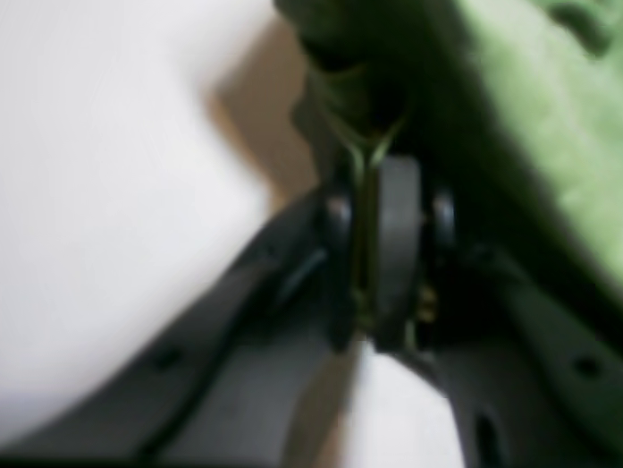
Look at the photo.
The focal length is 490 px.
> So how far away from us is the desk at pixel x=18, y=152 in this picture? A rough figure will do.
13 centimetres
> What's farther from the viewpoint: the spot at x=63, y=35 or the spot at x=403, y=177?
The spot at x=63, y=35
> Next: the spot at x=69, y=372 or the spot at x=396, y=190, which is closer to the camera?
The spot at x=396, y=190
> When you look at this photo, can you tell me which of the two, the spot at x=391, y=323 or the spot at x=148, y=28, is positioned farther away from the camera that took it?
The spot at x=148, y=28
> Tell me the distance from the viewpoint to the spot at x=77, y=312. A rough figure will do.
13 centimetres
